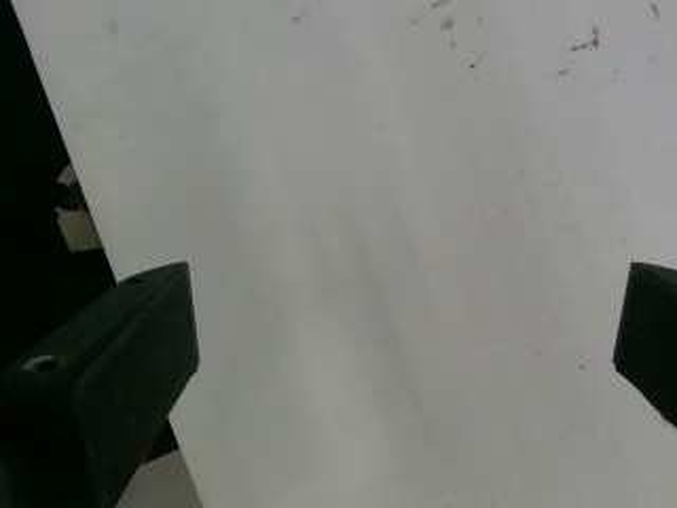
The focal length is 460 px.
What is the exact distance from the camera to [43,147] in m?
0.408

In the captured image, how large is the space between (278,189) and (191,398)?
101 millimetres

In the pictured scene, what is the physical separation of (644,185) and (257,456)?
21.0 centimetres

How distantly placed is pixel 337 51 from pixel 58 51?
5.08 inches

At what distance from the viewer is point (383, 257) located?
0.204m

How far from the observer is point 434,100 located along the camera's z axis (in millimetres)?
205

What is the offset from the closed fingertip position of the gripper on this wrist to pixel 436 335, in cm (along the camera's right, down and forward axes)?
(2.9, 3.0, 9.0)

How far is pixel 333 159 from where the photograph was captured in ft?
0.679

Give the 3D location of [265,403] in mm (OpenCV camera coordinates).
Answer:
(-32, 66, 206)

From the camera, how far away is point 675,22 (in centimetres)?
19.8

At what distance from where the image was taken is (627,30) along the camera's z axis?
200mm

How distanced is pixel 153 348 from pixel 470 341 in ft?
0.497

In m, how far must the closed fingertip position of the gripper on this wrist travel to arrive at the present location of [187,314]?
0.049

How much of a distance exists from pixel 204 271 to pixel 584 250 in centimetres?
17.0

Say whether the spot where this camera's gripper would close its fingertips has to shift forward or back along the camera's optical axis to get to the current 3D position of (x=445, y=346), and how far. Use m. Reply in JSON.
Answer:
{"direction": "forward", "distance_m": 0.089}

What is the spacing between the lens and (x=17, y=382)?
59mm

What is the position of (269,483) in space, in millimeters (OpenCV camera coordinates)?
(-30, 101, 204)

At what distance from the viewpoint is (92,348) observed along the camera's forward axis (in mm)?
66

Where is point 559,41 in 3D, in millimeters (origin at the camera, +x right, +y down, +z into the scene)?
(100, -96, 202)

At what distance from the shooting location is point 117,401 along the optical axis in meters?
0.069

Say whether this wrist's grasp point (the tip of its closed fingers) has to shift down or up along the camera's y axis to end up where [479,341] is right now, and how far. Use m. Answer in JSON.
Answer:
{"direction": "down", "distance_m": 0.032}

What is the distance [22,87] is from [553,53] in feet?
1.287
